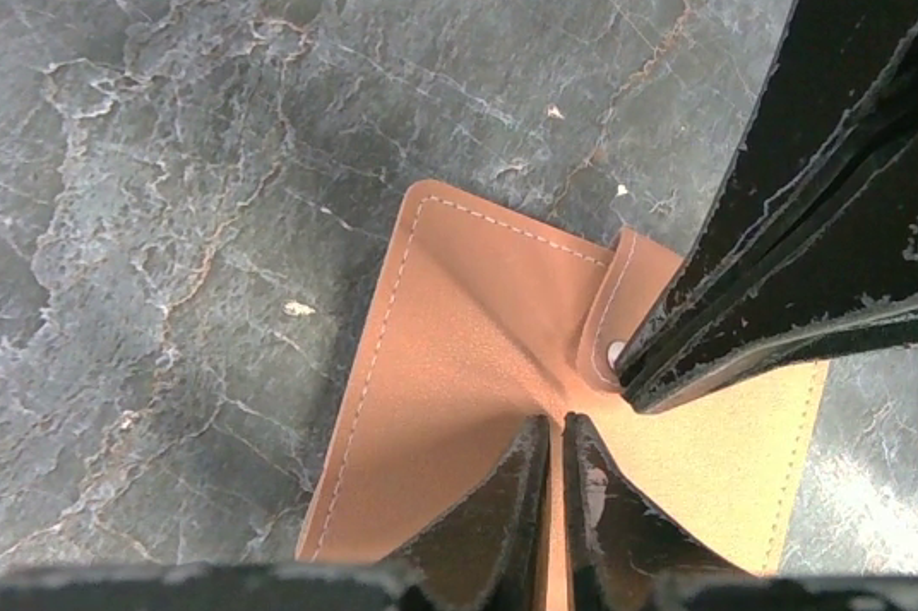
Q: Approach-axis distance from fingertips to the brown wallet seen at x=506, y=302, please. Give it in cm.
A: To be level with the brown wallet seen at x=506, y=302, the gripper must still advance 2.2 centimeters.
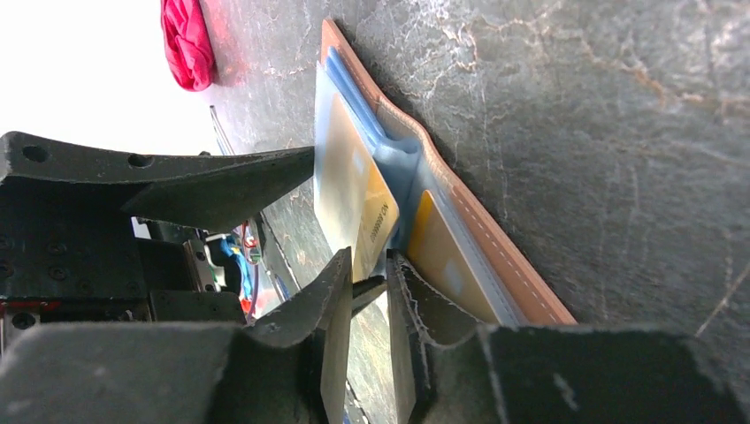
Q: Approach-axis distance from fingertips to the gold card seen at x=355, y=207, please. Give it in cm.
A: To be level with the gold card seen at x=355, y=207, the gripper must still advance 1.6 centimeters.
